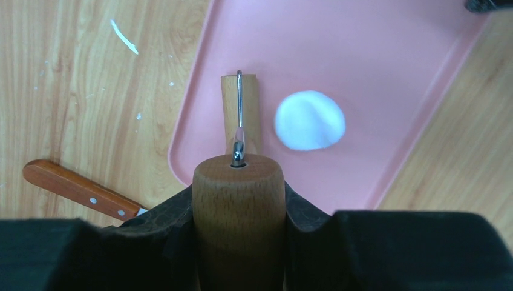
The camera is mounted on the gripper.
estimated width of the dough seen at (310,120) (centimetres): 6.5
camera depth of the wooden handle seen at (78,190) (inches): 10.3
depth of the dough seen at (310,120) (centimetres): 24.0
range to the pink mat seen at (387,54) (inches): 9.2
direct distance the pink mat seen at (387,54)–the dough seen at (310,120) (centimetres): 9.1
